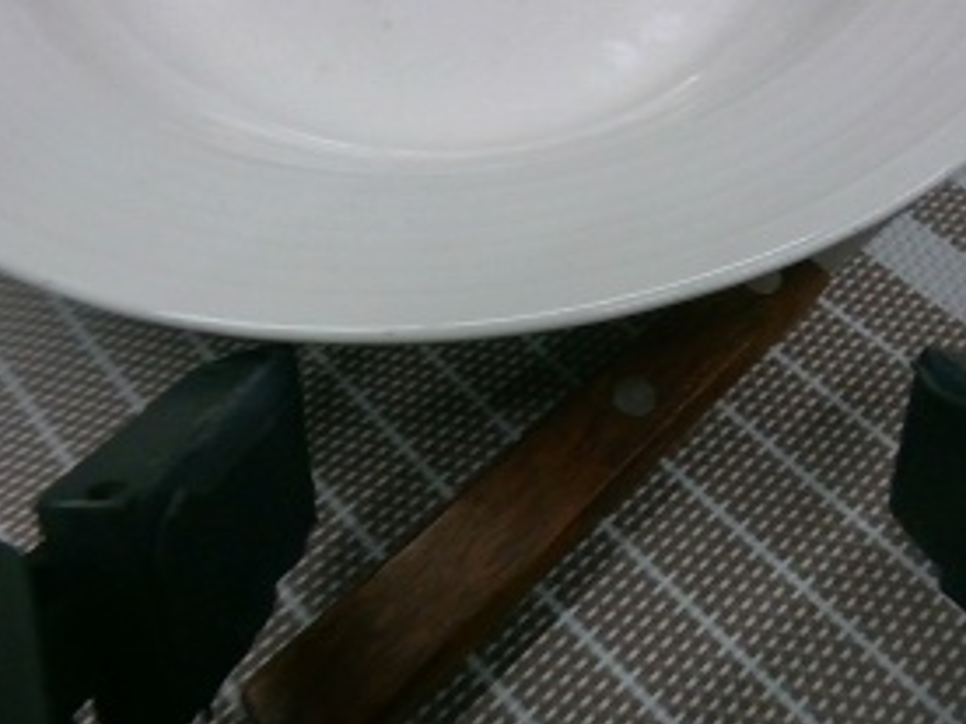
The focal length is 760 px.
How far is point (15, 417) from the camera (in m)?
0.113
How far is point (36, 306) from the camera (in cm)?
12.2
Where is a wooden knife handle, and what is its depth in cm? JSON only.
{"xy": [379, 652], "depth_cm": 8.3}
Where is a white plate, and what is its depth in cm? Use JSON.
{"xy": [698, 155], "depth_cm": 9.4}
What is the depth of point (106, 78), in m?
0.114
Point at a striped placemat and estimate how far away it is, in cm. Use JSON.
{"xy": [736, 683], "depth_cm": 9.7}
